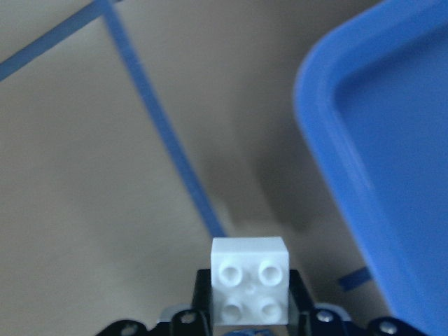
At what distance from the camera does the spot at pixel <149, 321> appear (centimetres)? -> 24.4 centimetres.
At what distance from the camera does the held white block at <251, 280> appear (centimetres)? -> 13.2 centimetres.
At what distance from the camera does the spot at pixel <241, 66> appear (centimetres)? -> 21.7 centimetres.
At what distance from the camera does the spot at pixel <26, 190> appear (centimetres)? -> 24.2 centimetres.
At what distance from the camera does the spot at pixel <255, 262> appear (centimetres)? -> 13.1 centimetres.
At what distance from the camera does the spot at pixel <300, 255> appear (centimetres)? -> 22.7 centimetres.
